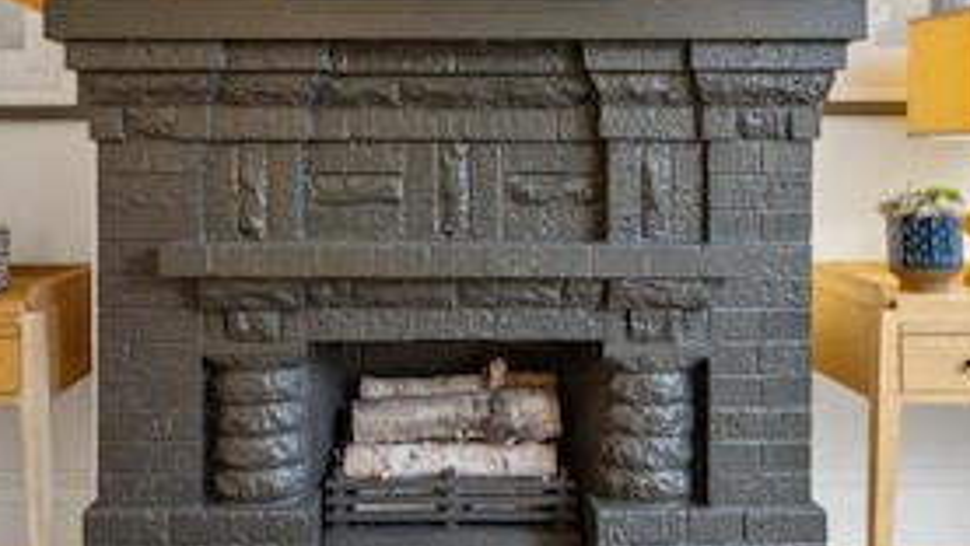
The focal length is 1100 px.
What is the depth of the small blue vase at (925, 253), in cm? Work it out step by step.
Opposite edges: (888, 253), (964, 253)
True span ≈ 16.0 cm
Span in the image = 964 − 888 = 76 px
Distance from the camera = focal length × true span ÷ span in the image = 1100 × 16.0 ÷ 76 = 231.6 cm
